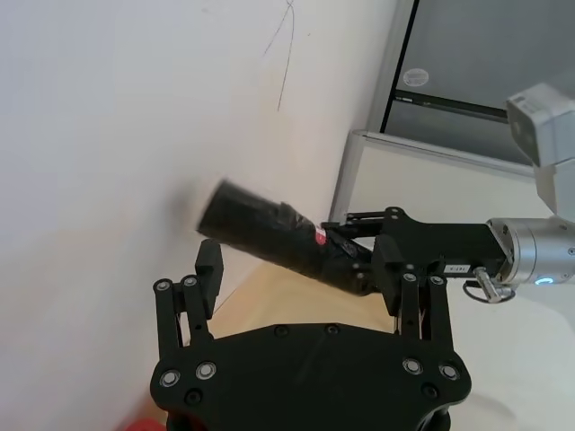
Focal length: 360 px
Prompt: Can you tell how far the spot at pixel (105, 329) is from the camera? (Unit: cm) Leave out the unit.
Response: 24.1

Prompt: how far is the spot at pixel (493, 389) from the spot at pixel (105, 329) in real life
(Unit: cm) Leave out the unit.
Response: 72.4

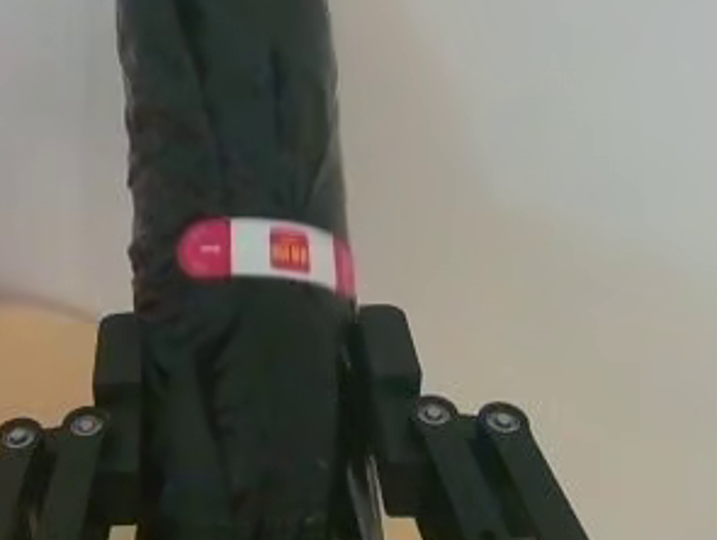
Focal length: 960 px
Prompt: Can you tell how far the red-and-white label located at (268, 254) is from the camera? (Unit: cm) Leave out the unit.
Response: 16.0

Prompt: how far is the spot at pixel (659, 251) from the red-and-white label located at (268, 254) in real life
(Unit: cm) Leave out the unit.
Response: 14.5

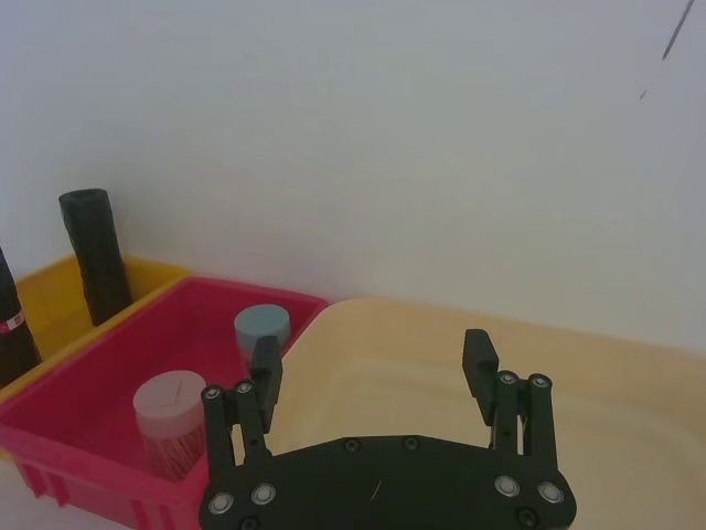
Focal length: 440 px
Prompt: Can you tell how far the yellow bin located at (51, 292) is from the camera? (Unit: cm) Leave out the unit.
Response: 50.0

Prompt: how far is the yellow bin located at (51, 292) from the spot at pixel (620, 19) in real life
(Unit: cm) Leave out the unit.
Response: 60.4

